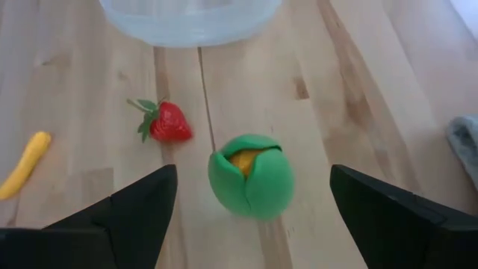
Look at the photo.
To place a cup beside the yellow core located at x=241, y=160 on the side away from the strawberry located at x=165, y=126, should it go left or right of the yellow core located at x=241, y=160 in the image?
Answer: right
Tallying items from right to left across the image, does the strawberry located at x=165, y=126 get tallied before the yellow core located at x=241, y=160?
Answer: no
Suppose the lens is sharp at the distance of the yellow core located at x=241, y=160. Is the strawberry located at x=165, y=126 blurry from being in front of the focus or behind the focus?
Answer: behind the focus
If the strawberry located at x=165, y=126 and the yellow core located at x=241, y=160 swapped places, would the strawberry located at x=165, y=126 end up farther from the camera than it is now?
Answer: no
